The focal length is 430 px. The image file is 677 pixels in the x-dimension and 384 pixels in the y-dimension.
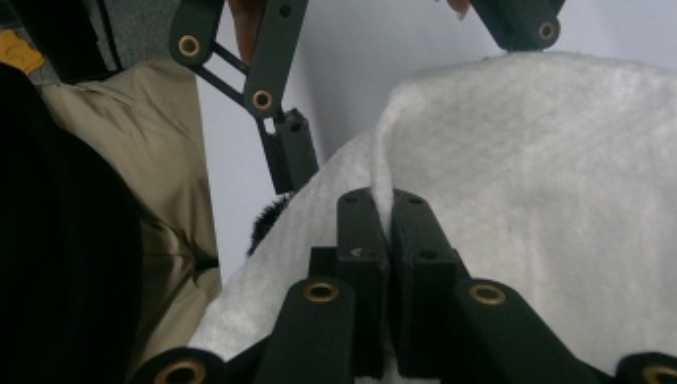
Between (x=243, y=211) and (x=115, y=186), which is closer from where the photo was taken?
(x=243, y=211)

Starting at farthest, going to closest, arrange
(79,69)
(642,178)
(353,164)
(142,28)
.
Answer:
(142,28) → (79,69) → (642,178) → (353,164)

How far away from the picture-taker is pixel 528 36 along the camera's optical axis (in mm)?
125

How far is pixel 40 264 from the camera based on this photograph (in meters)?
0.256

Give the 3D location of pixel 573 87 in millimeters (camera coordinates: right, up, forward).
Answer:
(70, 31, 127)

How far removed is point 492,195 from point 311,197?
5.6cm

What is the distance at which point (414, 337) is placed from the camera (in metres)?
0.077

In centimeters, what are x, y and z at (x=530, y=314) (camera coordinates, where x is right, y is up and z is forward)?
(2.9, -1.8, 6.4)

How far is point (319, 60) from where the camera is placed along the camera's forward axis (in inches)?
10.10

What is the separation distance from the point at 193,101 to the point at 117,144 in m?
0.067

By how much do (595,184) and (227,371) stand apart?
12.5cm

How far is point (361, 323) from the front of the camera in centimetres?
7.9

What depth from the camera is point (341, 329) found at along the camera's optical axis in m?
0.062

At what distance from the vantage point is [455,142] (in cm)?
12.4

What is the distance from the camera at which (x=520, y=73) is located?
12.2 cm

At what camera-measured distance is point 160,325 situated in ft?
1.050

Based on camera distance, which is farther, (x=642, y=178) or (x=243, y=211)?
(x=243, y=211)

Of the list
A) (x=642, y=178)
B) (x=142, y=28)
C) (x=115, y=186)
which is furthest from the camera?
(x=142, y=28)

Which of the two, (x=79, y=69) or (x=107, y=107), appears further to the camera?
(x=79, y=69)

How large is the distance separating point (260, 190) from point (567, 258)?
0.148 metres

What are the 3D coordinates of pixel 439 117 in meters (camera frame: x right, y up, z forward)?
(0.029, 0.021, 0.121)
